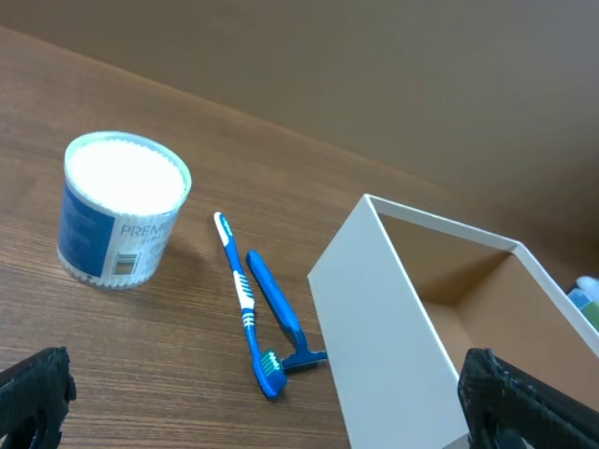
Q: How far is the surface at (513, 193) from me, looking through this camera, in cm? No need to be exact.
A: It's 77 centimeters away.
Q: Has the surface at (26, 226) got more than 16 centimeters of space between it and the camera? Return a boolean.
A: True
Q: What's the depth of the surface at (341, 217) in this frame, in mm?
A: It's roughly 497 millimeters from the lens.
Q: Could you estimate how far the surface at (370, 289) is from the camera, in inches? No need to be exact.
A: Approximately 12 inches.
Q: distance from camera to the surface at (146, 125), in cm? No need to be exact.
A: The surface at (146, 125) sits about 45 centimeters away.
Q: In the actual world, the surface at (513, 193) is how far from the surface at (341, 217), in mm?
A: Estimated: 444 millimeters.
